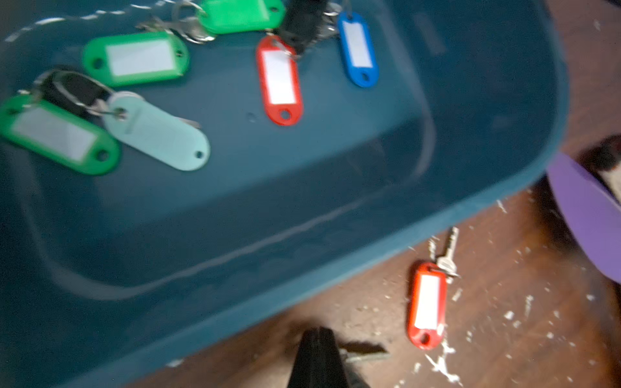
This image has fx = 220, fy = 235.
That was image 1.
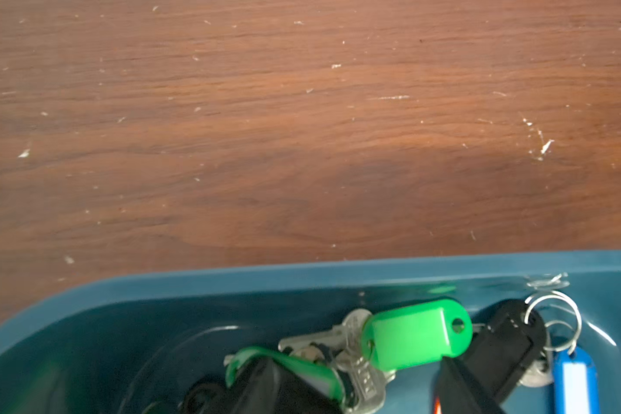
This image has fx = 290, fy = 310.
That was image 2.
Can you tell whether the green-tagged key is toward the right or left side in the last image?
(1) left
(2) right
2
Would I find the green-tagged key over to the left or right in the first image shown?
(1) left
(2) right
1
